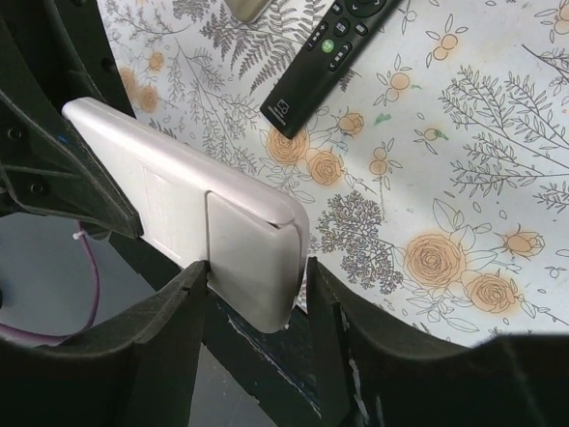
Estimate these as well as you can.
The sideways correction needed to align the end effector with the black remote at (361, 9) is 6.9 cm to the right.
Ignoring sideways offset, the black remote at (361, 9) is ahead of the fingertips along the gripper's pointing direction by 19.3 cm.
